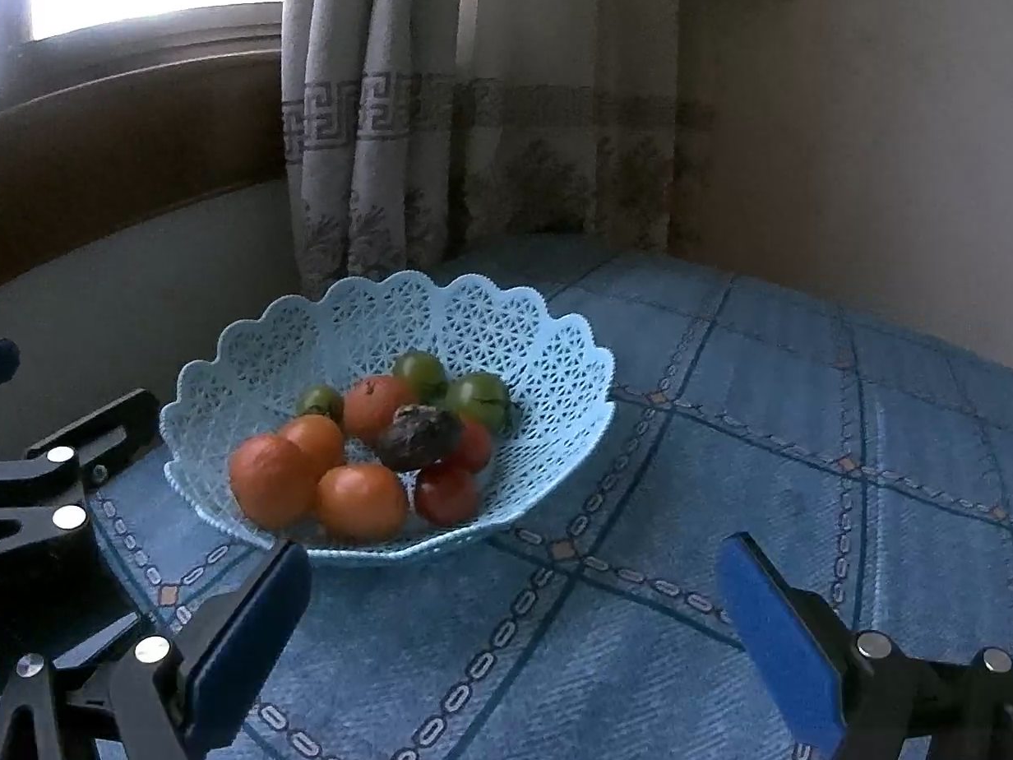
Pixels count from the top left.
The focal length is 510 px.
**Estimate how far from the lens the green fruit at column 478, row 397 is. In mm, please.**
253

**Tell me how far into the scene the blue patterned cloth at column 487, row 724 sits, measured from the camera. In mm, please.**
146

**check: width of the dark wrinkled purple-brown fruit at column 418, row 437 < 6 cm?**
yes

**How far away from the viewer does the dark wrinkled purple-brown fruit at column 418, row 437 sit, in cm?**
20.1

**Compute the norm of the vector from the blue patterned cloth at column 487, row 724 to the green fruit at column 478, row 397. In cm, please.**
15.5

